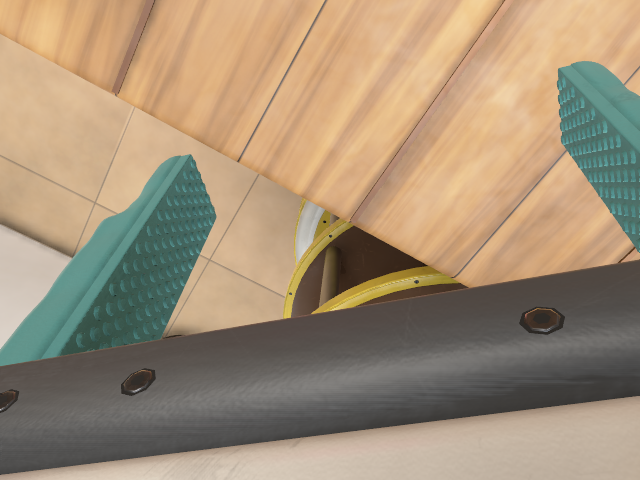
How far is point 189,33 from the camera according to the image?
523mm

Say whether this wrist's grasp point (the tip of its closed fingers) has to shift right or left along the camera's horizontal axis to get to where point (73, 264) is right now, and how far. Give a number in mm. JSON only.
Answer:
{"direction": "left", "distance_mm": 74}

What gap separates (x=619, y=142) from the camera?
0.12 m

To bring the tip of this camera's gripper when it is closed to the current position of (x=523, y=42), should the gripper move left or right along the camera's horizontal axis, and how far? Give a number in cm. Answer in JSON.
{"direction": "right", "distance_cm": 15.8}

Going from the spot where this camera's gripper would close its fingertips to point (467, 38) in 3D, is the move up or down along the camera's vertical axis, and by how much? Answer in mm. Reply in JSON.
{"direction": "up", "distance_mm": 145}

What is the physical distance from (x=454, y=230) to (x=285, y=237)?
96.7 cm

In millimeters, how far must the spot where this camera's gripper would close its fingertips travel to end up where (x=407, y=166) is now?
399

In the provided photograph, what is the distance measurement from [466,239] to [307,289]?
0.51m

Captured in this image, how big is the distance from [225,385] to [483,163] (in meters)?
0.53

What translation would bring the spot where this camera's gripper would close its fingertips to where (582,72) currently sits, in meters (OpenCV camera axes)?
(0.053, -0.016, -0.027)

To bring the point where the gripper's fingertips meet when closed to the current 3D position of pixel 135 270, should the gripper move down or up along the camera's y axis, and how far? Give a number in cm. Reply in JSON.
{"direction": "down", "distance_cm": 3.5}

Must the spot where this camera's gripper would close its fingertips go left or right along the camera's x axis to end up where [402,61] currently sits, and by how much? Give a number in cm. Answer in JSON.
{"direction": "right", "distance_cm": 5.7}

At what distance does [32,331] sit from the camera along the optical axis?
0.383 ft

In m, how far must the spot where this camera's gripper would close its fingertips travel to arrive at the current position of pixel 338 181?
0.41

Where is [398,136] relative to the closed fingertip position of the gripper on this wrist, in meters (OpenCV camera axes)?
(0.058, -0.069, 0.376)

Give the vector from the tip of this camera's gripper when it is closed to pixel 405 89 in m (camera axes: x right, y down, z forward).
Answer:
(0.061, -0.108, 0.352)

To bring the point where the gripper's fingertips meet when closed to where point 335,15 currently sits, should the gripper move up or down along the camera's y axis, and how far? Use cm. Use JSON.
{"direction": "up", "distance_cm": 16.4}

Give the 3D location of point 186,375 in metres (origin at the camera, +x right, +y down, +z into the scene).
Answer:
(-0.017, 0.017, 0.075)

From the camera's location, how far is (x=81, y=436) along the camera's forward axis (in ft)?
0.23

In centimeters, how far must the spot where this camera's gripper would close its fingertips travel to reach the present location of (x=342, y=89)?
37.2
